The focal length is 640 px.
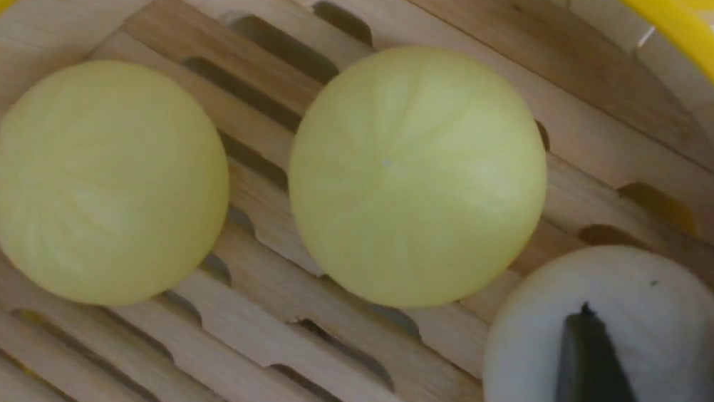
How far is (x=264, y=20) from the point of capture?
165 mm

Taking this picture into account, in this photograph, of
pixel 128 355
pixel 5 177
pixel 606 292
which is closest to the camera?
pixel 606 292

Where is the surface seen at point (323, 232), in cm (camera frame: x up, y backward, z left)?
(-0.7, -13.6, 0.7)

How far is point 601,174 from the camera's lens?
0.145 metres

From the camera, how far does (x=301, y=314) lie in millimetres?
168

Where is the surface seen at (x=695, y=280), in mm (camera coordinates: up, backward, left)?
(-16, -123, -67)

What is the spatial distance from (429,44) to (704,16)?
0.228ft

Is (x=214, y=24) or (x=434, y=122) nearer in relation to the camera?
(x=434, y=122)

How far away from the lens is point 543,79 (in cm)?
14.7

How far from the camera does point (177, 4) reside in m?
0.169

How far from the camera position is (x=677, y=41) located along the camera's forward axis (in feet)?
0.347

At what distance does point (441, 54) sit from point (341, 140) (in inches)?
1.10

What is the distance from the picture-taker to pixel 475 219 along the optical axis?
12.5cm

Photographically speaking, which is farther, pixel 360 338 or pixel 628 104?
pixel 360 338

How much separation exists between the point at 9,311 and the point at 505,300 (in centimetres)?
14.0

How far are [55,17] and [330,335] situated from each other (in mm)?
98

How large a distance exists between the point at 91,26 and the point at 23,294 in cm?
7.9

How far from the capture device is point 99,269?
5.89 inches

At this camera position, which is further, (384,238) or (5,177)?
(5,177)

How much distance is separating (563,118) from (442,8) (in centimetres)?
3.8

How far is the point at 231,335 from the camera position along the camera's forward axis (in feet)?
0.569

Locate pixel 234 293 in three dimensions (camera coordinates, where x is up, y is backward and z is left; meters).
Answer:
(-0.024, -0.172, 0.032)

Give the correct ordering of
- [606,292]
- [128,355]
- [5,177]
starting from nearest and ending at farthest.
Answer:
[606,292] → [5,177] → [128,355]
